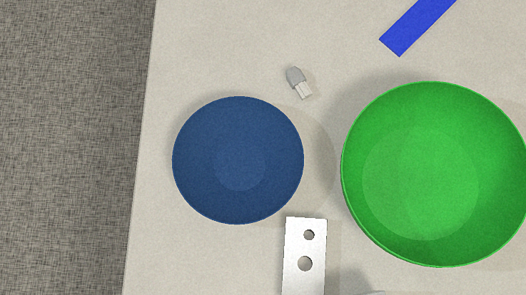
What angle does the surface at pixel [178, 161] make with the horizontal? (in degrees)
49
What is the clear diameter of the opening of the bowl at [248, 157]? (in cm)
11.7
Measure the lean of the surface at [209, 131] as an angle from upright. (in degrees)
52
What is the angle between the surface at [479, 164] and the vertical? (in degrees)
47
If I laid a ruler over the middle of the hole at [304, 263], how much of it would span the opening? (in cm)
1.4
